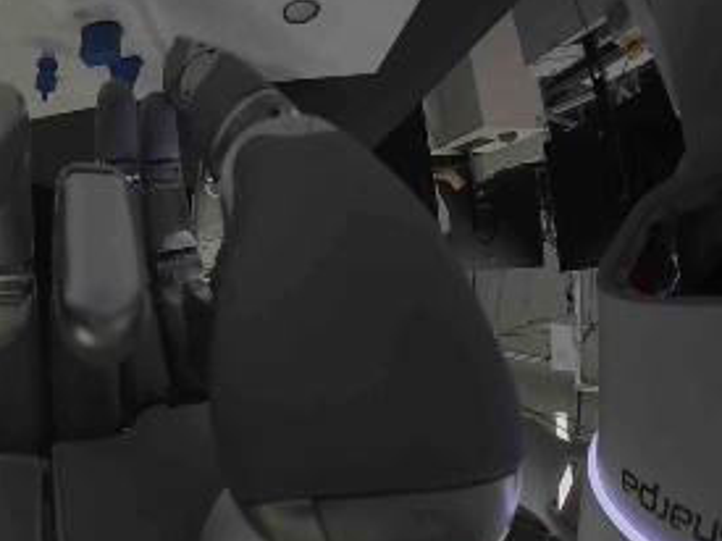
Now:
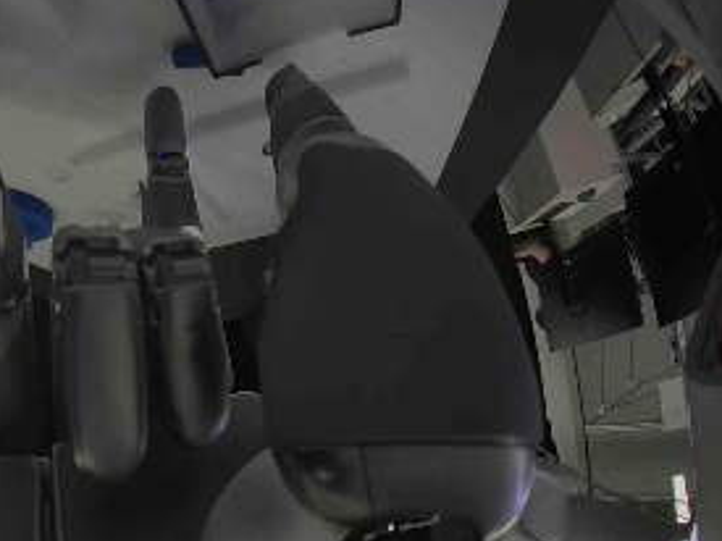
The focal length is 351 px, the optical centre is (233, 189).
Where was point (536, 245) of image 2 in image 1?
[453, 172]
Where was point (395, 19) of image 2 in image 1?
out of view
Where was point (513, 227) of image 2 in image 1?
[434, 148]
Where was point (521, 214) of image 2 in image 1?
[443, 137]
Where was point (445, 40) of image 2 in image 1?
out of view
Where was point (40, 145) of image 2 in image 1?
out of view
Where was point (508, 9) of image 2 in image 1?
out of view
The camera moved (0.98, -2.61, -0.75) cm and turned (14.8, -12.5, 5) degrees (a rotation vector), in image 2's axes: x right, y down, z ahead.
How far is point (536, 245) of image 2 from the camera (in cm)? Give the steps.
Same point in image 1: (453, 172)
Lens distortion: too large to triangulate
Estimated depth ≈ 142.3 cm
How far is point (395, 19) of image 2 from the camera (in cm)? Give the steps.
Same point in image 1: out of view, so can't triangulate
Estimated depth ≈ 10.6 cm
